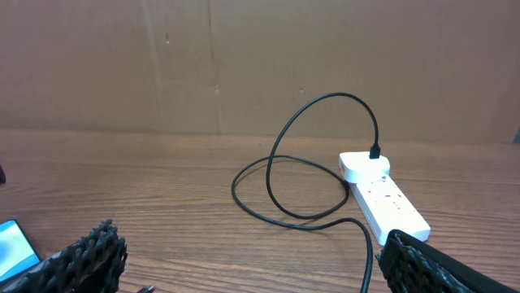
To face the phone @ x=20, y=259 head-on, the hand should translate 11.0 inches left and 7.0 inches down.
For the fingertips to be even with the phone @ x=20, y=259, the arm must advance 5.9 inches.
